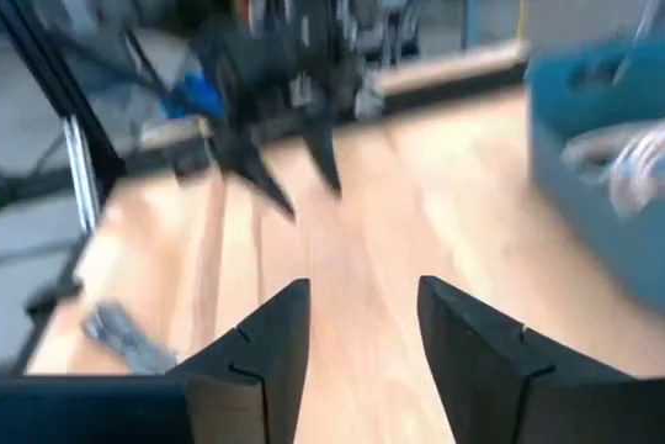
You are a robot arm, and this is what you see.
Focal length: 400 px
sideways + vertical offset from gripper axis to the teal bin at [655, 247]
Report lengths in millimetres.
right 217 millimetres / down 53 millimetres
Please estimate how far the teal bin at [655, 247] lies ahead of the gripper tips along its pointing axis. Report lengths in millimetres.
153 millimetres
